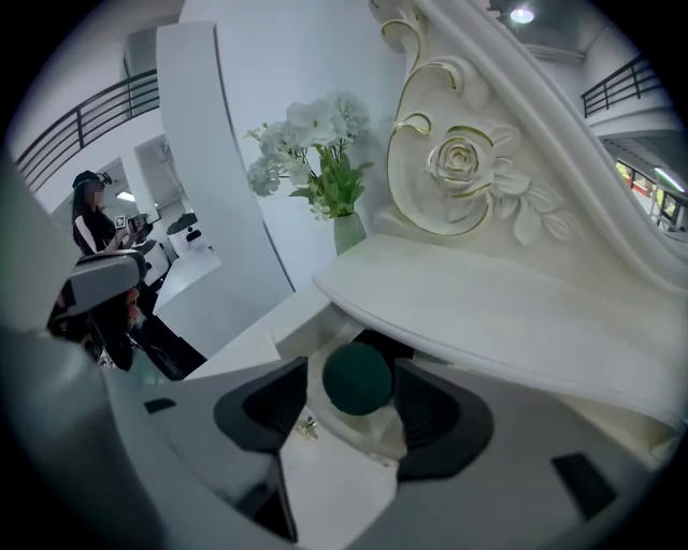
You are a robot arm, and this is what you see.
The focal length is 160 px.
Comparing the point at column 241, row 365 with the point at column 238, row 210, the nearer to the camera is the point at column 241, row 365.
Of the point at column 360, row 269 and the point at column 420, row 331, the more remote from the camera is the point at column 360, row 269.
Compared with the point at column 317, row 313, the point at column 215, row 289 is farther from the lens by 420 mm.
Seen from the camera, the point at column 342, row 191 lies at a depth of 184 mm.
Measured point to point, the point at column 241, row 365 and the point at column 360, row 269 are 223 mm apart.
